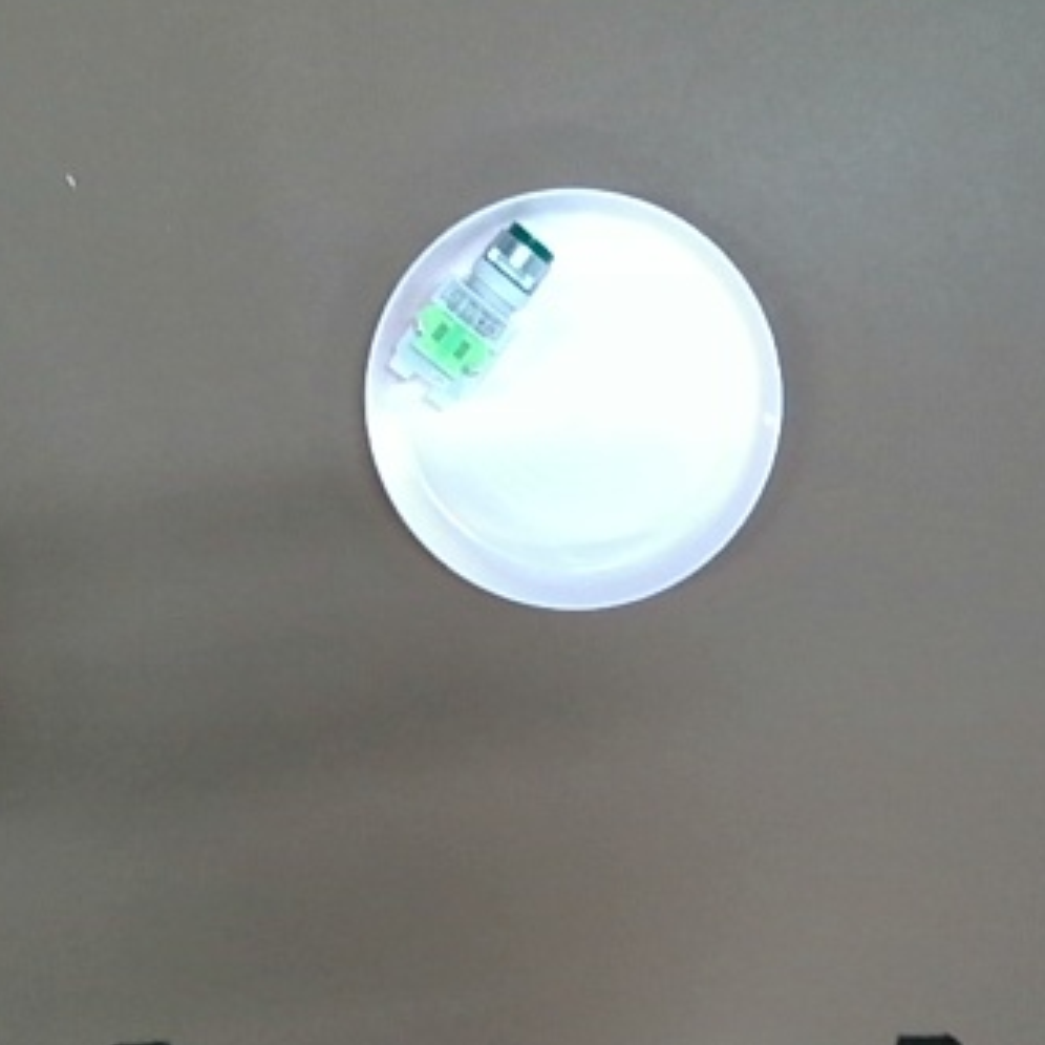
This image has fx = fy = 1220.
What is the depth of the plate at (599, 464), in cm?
53.9
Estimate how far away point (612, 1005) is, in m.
0.627
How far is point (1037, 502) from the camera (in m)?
0.569
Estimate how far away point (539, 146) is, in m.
0.528
